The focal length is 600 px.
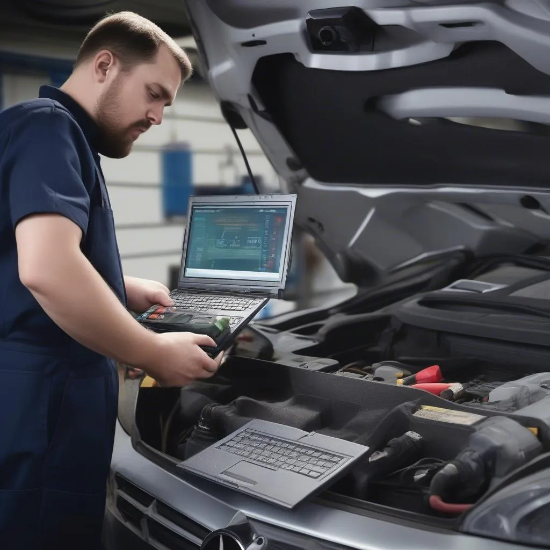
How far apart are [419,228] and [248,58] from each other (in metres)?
0.64

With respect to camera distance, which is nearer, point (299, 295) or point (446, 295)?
point (446, 295)

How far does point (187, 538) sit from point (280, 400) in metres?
0.33

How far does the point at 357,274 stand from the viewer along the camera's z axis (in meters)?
1.80

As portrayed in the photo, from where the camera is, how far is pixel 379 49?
1.33 meters

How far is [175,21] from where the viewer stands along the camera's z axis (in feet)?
8.39

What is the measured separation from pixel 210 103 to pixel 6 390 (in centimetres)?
333

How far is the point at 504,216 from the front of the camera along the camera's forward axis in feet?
4.92

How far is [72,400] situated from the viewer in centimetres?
104

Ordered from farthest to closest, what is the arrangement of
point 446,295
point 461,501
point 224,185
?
point 224,185
point 446,295
point 461,501

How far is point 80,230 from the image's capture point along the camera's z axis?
0.93m

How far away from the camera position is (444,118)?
138 centimetres

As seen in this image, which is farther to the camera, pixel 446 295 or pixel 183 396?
pixel 446 295

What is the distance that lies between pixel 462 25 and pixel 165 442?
1027mm

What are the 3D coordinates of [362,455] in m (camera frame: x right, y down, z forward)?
(0.13, 0.28, 0.92)

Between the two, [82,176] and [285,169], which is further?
[285,169]

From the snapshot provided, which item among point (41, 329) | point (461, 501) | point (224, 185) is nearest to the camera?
point (461, 501)

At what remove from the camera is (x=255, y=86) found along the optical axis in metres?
1.55

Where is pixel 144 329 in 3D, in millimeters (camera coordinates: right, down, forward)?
(-212, 88, 980)

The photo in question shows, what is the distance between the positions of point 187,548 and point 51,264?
517 millimetres

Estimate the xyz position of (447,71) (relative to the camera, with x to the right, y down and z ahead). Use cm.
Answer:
(37, -43, 129)

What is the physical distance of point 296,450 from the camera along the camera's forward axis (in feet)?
3.24

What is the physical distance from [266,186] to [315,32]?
0.70 metres
